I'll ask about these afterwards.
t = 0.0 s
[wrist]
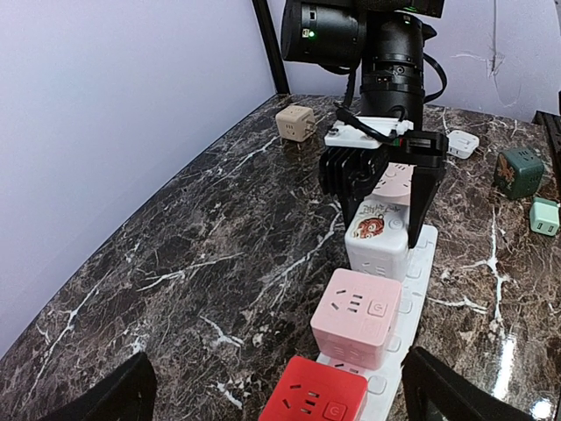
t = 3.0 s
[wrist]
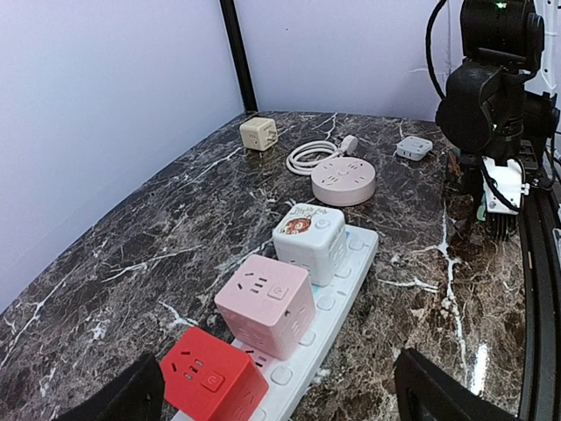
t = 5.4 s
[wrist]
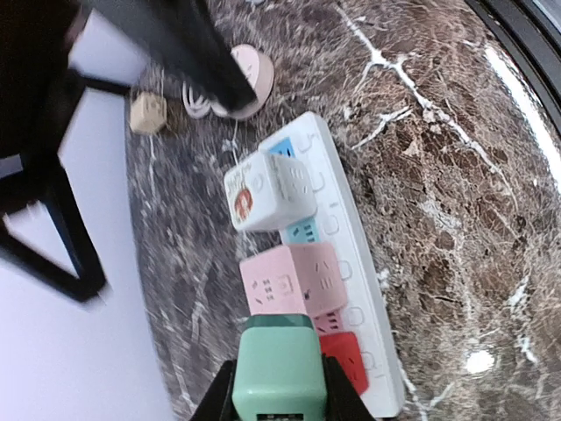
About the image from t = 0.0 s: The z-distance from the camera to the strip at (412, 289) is twenty-seven centimetres.
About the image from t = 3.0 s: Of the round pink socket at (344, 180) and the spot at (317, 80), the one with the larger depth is the spot at (317, 80).
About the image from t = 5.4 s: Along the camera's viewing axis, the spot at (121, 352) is fifty-three centimetres out.
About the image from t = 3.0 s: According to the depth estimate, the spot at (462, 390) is six centimetres from the camera.
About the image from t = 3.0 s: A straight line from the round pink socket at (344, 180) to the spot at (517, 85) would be twenty-eight centimetres long.
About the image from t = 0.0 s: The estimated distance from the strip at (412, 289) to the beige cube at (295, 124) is thirty-nine centimetres.
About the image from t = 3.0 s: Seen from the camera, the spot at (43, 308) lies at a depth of thirty-seven centimetres.
